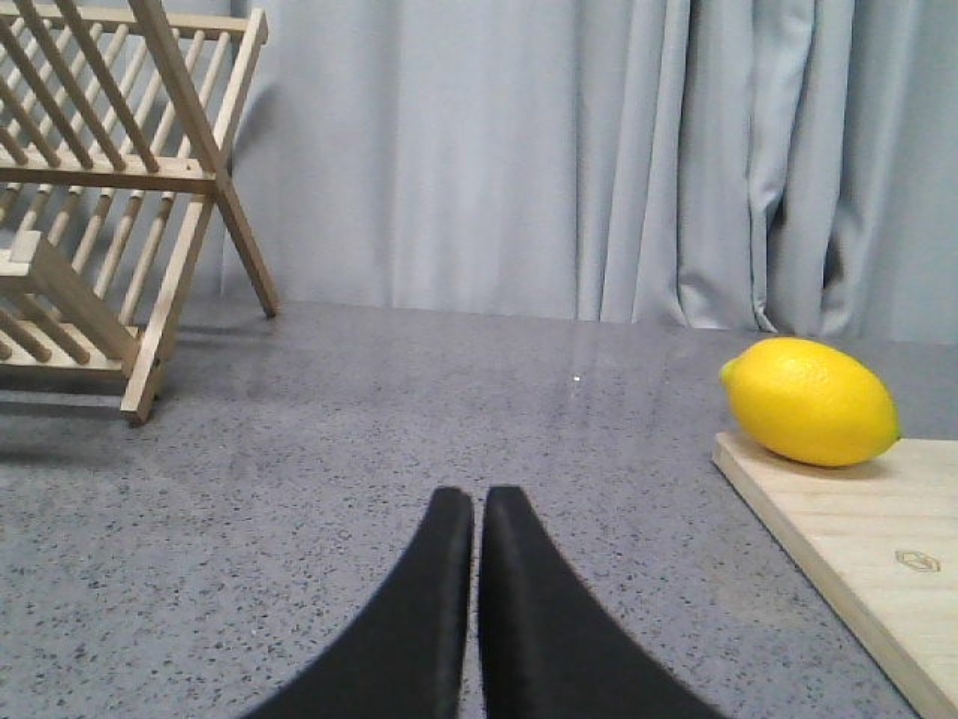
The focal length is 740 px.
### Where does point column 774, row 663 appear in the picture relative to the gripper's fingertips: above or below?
In the picture, point column 774, row 663 is below the gripper's fingertips.

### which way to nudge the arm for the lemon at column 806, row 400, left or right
Right, as far as I can tell.

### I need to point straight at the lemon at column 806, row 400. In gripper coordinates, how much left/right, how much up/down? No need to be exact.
Move 17cm right and 9cm down.

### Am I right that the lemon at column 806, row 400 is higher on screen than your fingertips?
Yes.

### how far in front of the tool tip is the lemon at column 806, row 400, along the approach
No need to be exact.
Approx. 24cm.

